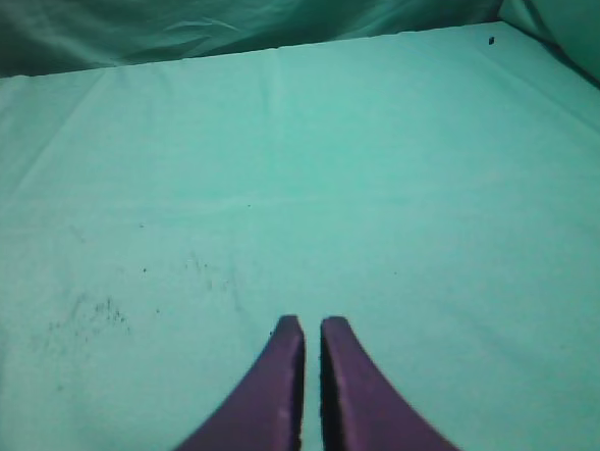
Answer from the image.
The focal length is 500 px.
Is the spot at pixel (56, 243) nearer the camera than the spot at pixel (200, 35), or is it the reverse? The spot at pixel (56, 243) is nearer the lens.
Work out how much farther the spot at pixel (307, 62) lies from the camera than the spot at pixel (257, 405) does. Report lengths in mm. About 544 millimetres further away.
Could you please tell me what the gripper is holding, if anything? Nothing that can be seen.
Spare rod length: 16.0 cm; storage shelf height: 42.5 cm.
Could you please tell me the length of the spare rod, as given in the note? 16.0 cm
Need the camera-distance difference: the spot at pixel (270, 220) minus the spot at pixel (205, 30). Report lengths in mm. Roughly -312 millimetres.
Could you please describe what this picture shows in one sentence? A wide green surface that looks like cloth, with some dark specks on its left side, is seen from above two dark gripper fingers at the bottom of the view.
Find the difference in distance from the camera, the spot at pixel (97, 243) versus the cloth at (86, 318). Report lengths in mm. 61 millimetres, approximately.
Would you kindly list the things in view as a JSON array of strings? ["green cloth-like surface", "dark specks", "two dark gripper fingers"]
